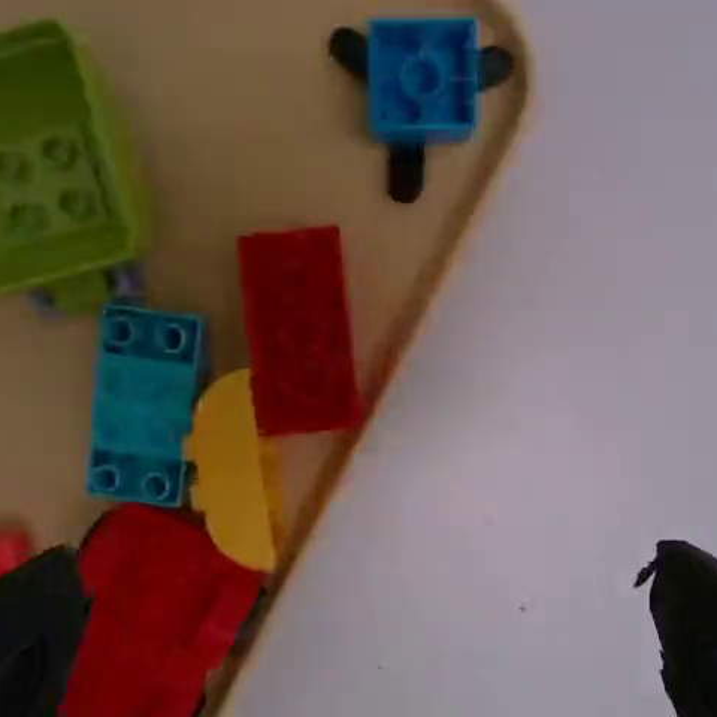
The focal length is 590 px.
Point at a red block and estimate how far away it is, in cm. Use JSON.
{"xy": [300, 329], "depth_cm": 18.6}
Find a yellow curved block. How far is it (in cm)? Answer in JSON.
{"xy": [235, 471], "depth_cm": 18.2}
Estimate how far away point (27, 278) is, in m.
0.16
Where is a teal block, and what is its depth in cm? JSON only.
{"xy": [145, 404], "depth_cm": 18.8}
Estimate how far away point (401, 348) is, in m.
0.21
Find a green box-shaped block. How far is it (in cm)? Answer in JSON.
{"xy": [3, 179], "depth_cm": 17.4}
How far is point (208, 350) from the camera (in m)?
0.20
